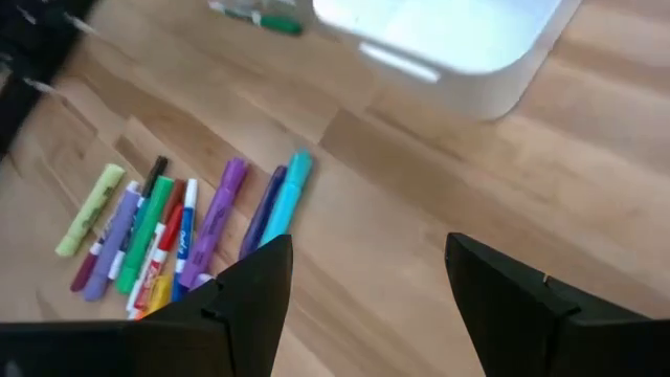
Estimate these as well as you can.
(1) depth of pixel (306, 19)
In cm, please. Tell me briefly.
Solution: The distance from the camera to pixel (306, 19) is 29.4 cm.
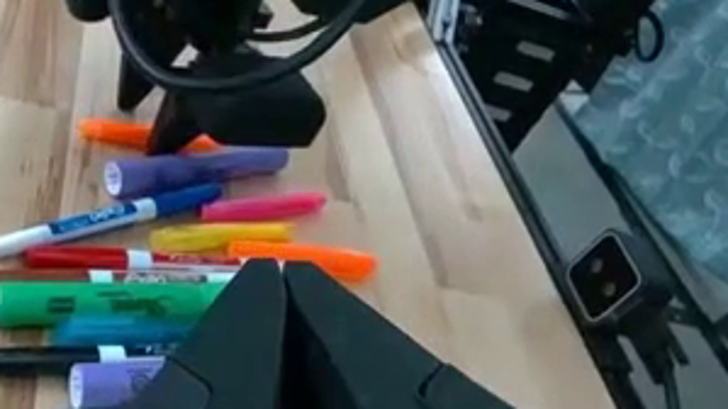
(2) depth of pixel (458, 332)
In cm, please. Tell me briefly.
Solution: The distance from the camera to pixel (458, 332) is 45.7 cm.
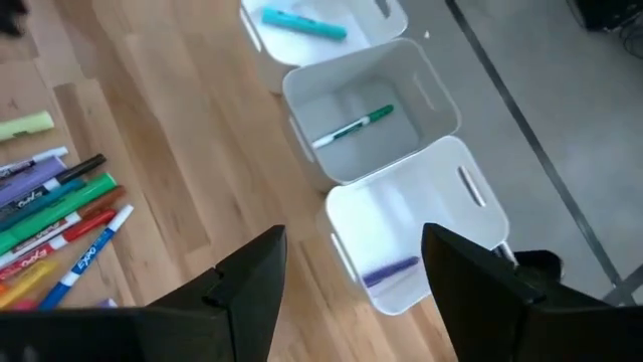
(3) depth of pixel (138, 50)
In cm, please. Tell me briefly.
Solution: The distance from the camera to pixel (138, 50) is 39.4 cm.
